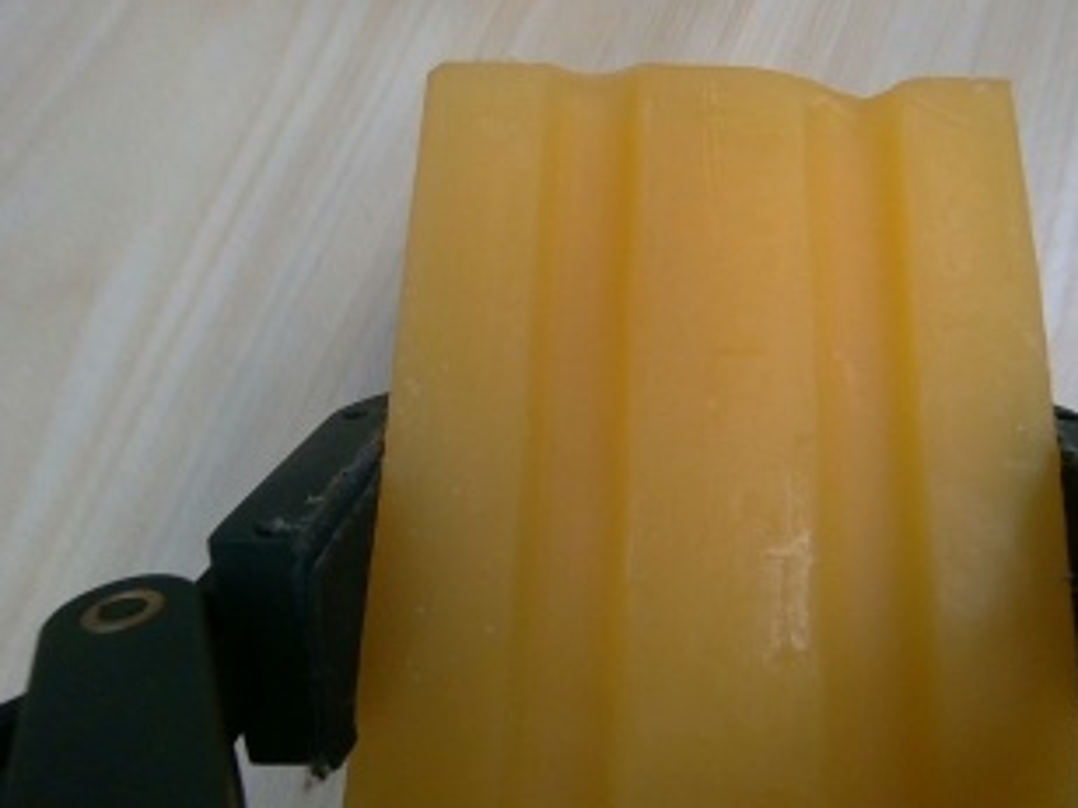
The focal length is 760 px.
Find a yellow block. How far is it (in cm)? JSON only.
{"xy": [719, 606], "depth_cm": 7.1}
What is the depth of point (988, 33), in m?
0.146
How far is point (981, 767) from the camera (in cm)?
6.8
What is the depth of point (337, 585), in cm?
6.8
